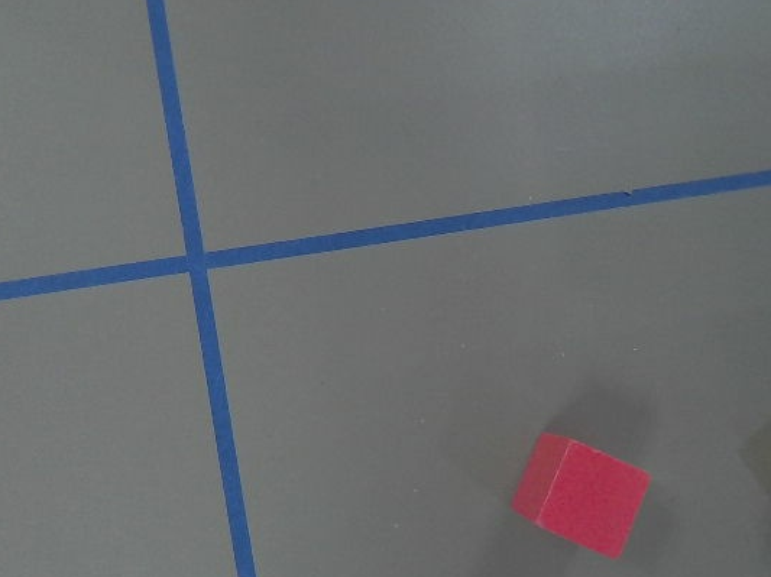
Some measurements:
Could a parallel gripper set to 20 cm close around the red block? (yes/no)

yes

